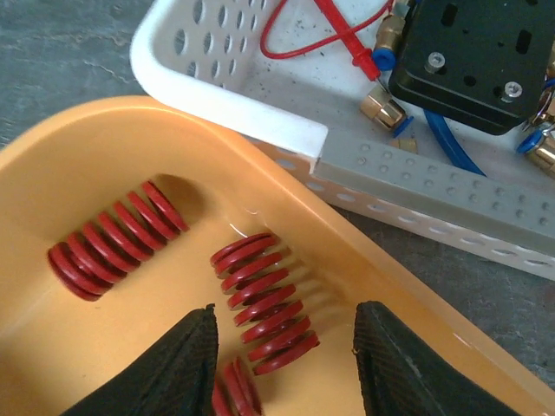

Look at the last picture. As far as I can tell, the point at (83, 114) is 4.2 in from the camera.
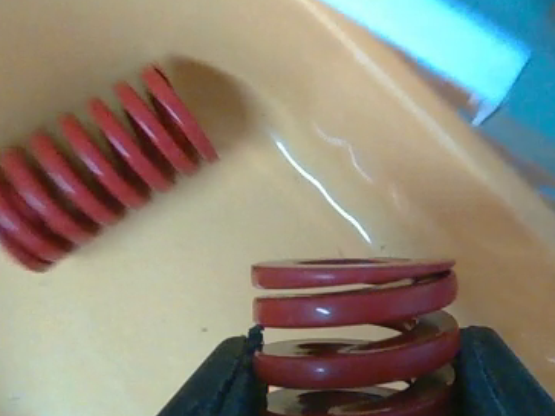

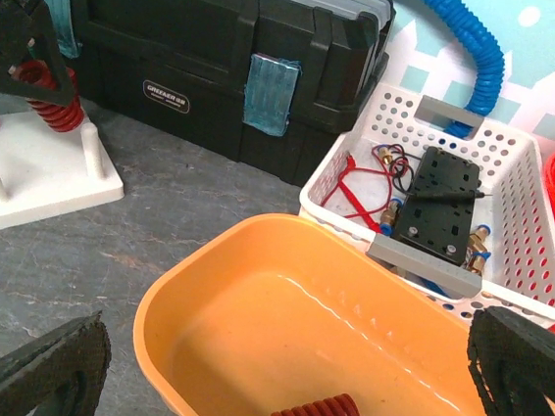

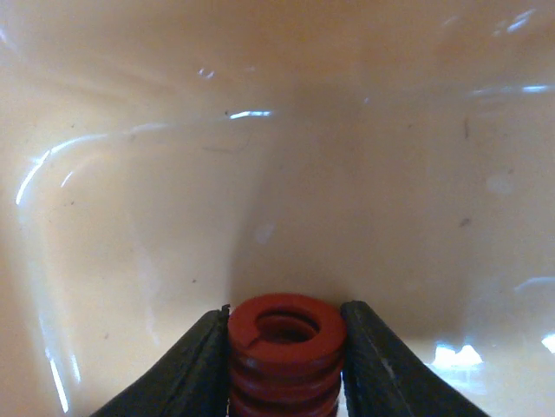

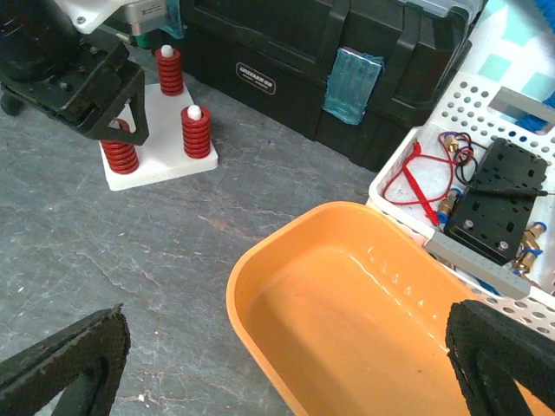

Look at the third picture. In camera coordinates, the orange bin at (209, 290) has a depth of 11.1 in.
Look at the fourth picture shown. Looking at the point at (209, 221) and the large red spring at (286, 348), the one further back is the point at (209, 221).
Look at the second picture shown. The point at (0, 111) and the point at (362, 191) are 3.4 in apart.
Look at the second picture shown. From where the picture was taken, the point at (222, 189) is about 6.4 in away.
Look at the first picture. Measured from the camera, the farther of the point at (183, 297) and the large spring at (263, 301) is the point at (183, 297).
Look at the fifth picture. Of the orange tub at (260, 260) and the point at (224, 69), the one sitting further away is the point at (224, 69).
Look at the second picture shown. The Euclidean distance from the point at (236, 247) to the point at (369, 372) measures 3.4 in.
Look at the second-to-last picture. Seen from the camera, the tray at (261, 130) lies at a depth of 3.5 in.
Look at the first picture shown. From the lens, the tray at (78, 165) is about 4.8 in away.
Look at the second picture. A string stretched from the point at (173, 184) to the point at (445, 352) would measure 3.4 in.
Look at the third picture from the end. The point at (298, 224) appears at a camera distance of 11.6 in.
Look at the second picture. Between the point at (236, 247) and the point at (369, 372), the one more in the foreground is the point at (369, 372).
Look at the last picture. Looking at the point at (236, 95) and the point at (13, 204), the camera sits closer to the point at (13, 204).
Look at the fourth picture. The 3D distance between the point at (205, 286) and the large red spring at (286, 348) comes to 1.4 in.
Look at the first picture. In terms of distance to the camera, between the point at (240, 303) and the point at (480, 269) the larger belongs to the point at (480, 269).
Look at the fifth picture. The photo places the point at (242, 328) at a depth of 8.8 in.
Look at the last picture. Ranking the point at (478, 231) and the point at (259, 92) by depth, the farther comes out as the point at (259, 92).
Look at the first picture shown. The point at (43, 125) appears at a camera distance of 4.2 in.
